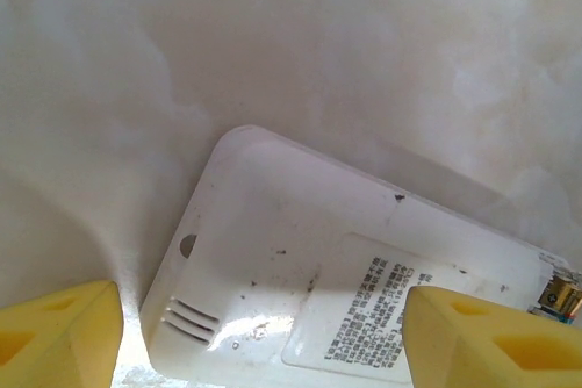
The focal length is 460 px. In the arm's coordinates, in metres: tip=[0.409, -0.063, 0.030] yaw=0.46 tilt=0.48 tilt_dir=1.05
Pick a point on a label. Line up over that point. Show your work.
Label: at (360, 316)
Going straight down, the gripper lands at: (263, 306)
Gap right in the picture ≈ 0.023 m
Gap up in the picture ≈ -0.006 m
Picture right, in the arm's axes = (cos(yaw), sin(yaw)) = (cos(0.46), sin(0.46)) = (0.896, 0.444)
Picture up, in the arm's axes = (-sin(yaw), cos(yaw)) = (-0.444, 0.896)
Move = gap right · picture right + gap up · picture up = 0.023 · (0.896, 0.444) + (-0.006) · (-0.444, 0.896) = (0.023, 0.005) m
Target = tip + move = (0.409, -0.063) + (0.023, 0.005) = (0.432, -0.058) m
Length of the move = √(0.023² + 0.005²) = 0.024 m
Lined up to begin with (within 0.02 m)? 0.024 ≥ 0.02, so no
